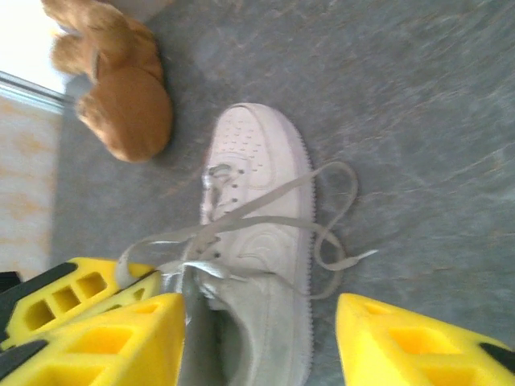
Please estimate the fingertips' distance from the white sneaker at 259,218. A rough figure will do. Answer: roughly 171 mm
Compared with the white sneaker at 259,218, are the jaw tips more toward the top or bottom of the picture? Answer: bottom
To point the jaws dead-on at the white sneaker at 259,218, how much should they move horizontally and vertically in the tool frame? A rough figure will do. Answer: 1 mm left, 64 mm down
